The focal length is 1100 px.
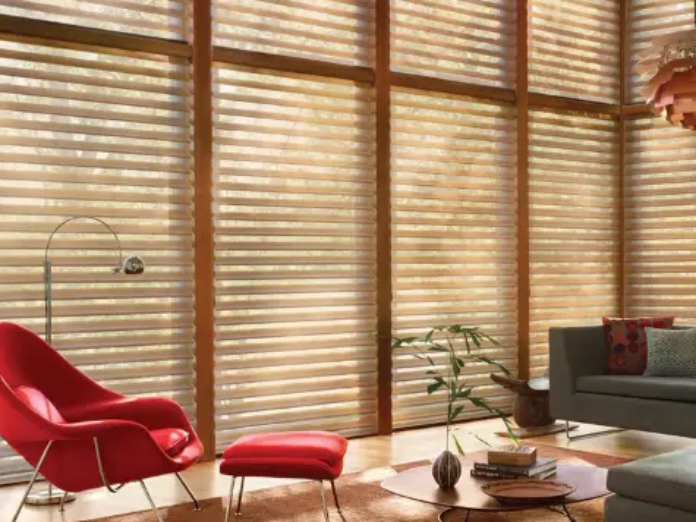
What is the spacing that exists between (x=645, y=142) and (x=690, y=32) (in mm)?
3950

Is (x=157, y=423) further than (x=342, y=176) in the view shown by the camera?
No

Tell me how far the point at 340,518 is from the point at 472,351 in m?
3.11

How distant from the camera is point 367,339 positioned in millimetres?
7494

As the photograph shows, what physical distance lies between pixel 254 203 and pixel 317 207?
500 millimetres

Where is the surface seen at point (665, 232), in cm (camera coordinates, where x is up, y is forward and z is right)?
(24, 901, 263)

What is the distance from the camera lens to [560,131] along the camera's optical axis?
351 inches

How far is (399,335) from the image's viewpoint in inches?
301

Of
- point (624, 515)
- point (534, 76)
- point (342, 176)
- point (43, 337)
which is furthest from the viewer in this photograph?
point (534, 76)

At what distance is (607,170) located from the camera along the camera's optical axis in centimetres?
925

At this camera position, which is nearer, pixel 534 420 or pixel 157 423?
pixel 157 423

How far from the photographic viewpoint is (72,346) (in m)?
6.13

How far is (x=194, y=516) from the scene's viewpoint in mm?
5227

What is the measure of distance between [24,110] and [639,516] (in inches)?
151

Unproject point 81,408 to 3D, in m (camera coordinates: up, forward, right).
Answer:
(-0.72, 5.44, -1.30)

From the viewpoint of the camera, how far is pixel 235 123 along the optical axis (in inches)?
269

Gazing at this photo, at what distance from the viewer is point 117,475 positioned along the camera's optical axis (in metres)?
4.80

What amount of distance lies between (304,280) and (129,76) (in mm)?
1712

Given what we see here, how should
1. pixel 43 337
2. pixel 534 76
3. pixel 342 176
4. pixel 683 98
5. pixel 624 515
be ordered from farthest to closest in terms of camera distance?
pixel 534 76, pixel 342 176, pixel 43 337, pixel 683 98, pixel 624 515

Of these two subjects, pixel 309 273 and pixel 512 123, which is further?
pixel 512 123

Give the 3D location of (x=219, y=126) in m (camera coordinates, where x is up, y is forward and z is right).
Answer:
(0.82, 6.75, -0.79)

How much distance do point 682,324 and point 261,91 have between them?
3.71 metres

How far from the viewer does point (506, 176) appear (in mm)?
8467
